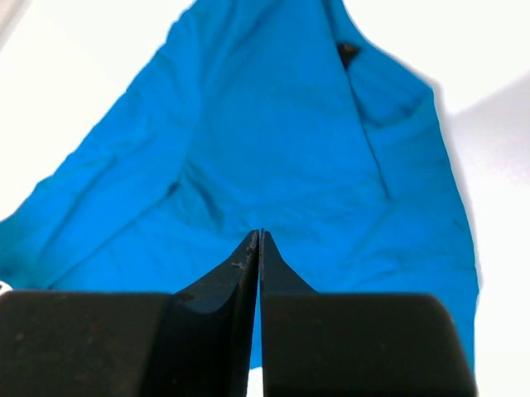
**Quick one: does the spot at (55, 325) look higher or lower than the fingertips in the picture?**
In the picture, the spot at (55, 325) appears lower than the fingertips.

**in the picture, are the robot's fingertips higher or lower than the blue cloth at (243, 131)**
The robot's fingertips are lower in the picture.

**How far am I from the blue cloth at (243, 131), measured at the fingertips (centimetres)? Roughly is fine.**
Something like 16 cm.

